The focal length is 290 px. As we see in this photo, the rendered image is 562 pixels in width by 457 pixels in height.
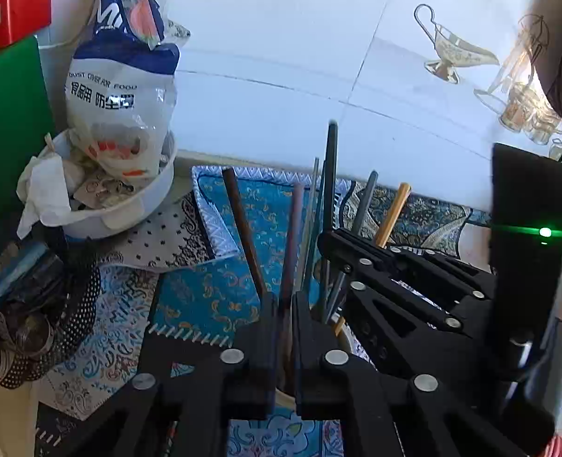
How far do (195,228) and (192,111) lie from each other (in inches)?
6.11

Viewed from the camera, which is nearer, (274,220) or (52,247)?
(52,247)

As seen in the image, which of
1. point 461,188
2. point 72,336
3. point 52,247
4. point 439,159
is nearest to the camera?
point 72,336

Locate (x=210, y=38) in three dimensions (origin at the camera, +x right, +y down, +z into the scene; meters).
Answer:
(-0.081, -0.214, 0.266)

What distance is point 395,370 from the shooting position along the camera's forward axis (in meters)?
0.09

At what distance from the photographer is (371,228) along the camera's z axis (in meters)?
0.44

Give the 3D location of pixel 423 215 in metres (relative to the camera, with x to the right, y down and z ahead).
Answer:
(0.235, -0.021, 0.434)

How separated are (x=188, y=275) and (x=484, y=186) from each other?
18.64 inches

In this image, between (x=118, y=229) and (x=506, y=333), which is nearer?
(x=506, y=333)

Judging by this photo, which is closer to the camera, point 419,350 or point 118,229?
point 419,350

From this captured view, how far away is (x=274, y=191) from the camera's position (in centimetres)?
42.3

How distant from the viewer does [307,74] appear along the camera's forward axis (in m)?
0.30

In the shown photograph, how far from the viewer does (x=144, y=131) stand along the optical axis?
9.43 inches

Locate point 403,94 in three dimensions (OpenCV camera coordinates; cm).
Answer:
(14.8, -16.4, 30.1)

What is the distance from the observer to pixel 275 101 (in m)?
0.33

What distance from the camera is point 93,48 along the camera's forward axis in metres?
0.17

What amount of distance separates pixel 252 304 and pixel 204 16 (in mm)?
333

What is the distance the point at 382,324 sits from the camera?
0.353 feet

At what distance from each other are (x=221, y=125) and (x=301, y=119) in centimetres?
10.7

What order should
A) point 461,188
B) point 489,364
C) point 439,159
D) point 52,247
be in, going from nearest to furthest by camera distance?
point 489,364 < point 52,247 < point 439,159 < point 461,188

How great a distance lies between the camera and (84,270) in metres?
0.24

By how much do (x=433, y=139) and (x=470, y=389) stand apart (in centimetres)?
35.5

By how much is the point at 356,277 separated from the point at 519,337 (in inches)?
3.70
